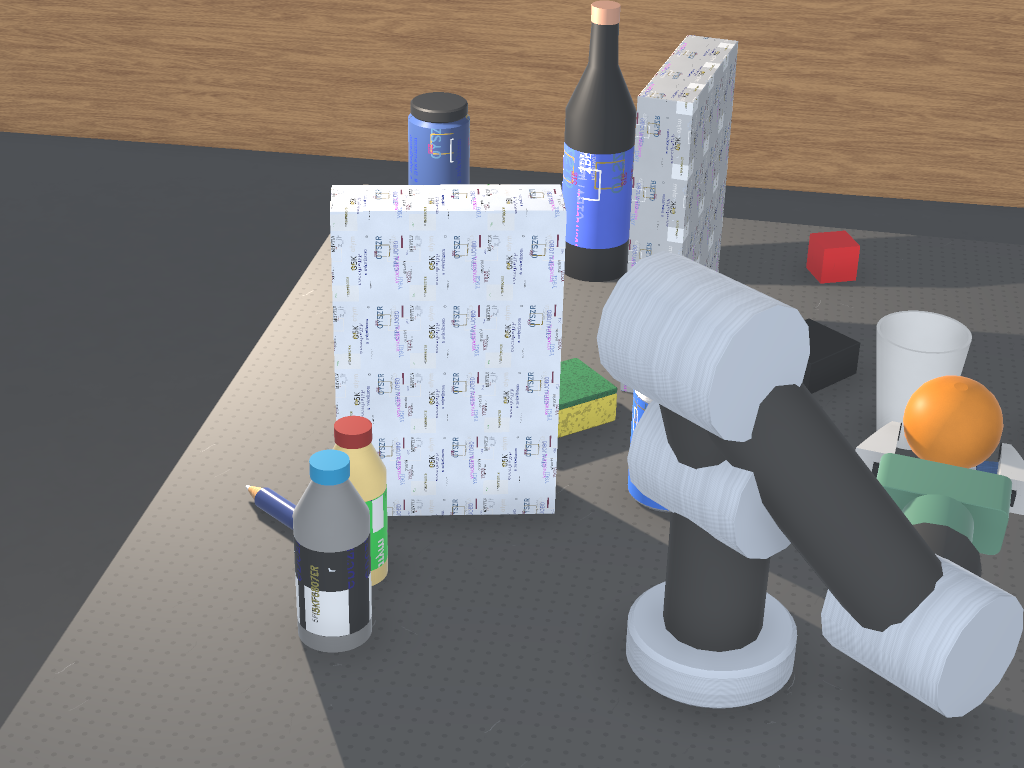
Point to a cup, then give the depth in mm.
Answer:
[914,365], 1598 mm

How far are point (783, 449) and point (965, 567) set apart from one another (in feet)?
0.666

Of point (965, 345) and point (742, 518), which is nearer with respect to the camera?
point (742, 518)

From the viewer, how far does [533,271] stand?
1.428 meters

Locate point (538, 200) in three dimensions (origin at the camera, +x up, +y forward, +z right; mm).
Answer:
(147, 1421, 21)

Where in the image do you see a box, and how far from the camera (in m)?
(452, 340), 1.455 m

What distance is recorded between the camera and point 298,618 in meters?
1.374

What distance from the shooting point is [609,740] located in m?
1.285

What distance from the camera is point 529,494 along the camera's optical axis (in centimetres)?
153.2

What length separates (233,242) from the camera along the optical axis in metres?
3.908

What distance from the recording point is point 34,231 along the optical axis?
3.936 meters

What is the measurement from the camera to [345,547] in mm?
1323

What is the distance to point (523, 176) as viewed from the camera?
4.276 metres

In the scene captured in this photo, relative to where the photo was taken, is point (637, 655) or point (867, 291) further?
point (867, 291)

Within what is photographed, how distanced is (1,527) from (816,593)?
5.988 feet

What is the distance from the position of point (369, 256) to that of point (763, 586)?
404 millimetres

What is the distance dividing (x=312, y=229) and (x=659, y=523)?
255.3 centimetres

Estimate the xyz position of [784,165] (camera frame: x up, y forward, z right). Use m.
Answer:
(0.519, 4.208, 0.647)

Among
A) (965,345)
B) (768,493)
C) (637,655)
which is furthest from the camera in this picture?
(965,345)
